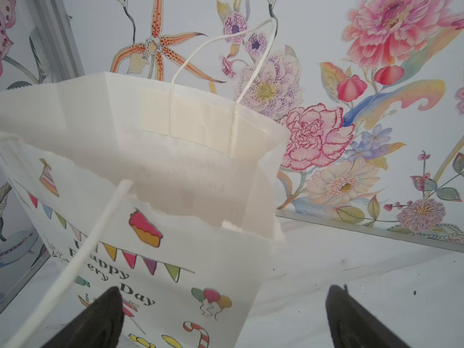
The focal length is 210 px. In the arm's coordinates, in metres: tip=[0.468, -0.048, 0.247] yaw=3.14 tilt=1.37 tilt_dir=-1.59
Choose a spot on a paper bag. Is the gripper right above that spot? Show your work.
Paper bag: pixel (189, 240)
Going straight down, the gripper lands: below the picture
Error right in the picture ≈ -0.017 m
Error up in the picture ≈ 0.019 m
Picture right, in the arm's axes = (cos(yaw), sin(yaw)) = (cos(3.14), sin(3.14)) = (-1.000, 0.002)
Picture up, in the arm's axes = (-sin(yaw), cos(yaw)) = (-0.002, -1.000)
Move = error right · picture right + error up · picture up = -0.017 · (-1.000, 0.002) + 0.019 · (-0.002, -1.000) = (0.017, -0.019) m
New position = tip + move = (0.468, -0.048) + (0.017, -0.019) = (0.485, -0.067) m
Length of the move = √(0.017² + (-0.019)²) = 0.025 m
Lined up (within 0.02 m)? 0.025 ≥ 0.02, so no
